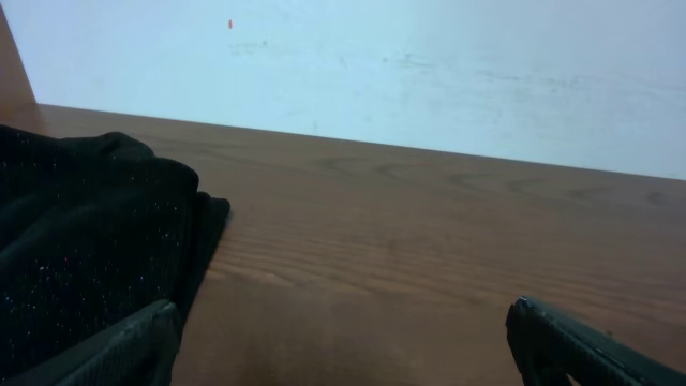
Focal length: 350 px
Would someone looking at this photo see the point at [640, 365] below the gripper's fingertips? Yes.
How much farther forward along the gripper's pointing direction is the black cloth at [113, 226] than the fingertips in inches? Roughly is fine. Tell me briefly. Around 6 in forward.
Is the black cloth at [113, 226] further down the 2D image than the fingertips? No.
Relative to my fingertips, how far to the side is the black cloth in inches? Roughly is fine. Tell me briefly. Close to 7 in left.
